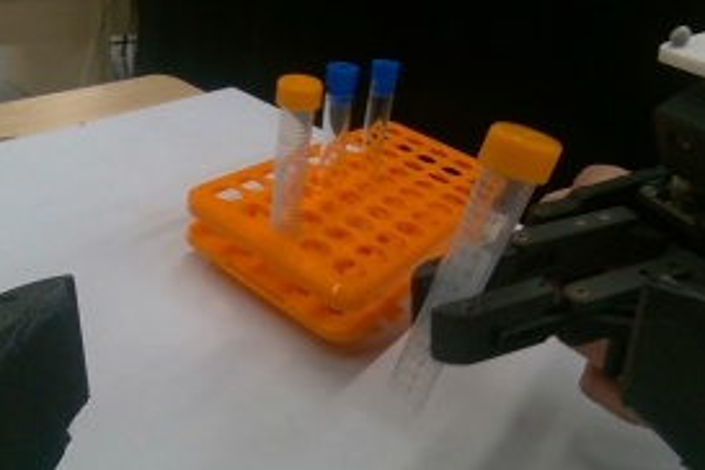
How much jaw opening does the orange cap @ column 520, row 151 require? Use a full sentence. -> The true width of the orange cap @ column 520, row 151 is 2.0 cm.
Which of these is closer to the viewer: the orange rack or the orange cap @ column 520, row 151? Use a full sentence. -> Measured from the camera, the closer of the orange rack and the orange cap @ column 520, row 151 is the orange cap.
